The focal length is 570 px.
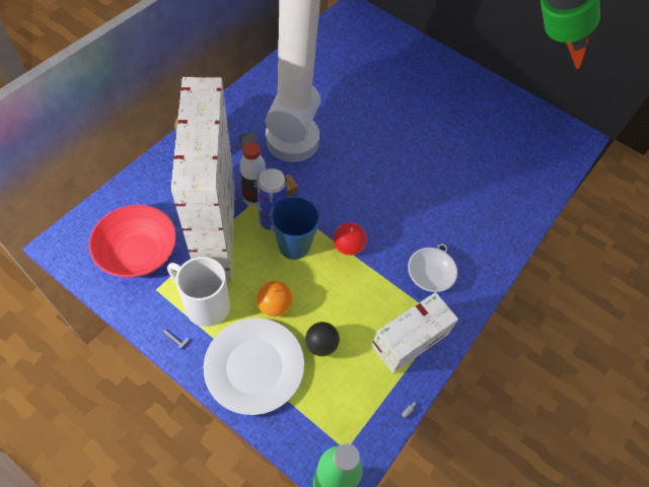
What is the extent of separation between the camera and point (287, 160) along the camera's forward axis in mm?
1182

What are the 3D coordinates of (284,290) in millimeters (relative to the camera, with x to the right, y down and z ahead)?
(-69, 81, 981)

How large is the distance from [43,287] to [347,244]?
725 millimetres

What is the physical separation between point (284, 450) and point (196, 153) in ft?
1.565

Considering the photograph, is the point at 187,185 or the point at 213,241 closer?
the point at 187,185

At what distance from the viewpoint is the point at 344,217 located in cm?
112.9

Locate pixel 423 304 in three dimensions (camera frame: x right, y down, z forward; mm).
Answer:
(168, 104, 963)

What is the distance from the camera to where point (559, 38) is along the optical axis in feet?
2.480

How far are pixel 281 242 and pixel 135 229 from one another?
28.2cm

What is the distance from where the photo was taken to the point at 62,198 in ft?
3.870

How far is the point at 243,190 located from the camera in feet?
3.586

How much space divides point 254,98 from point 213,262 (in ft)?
1.588

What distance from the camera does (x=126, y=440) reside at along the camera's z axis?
1.477 m

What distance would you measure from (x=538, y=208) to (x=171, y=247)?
73.6 cm

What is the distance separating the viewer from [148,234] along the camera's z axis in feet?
3.527

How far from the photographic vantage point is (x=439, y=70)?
135.8 cm

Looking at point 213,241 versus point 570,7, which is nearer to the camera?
point 570,7

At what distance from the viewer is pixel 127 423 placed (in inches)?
58.99

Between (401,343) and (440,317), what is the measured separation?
8.5 cm

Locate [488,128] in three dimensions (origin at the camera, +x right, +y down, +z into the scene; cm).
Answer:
(36.8, -25.9, 127.4)
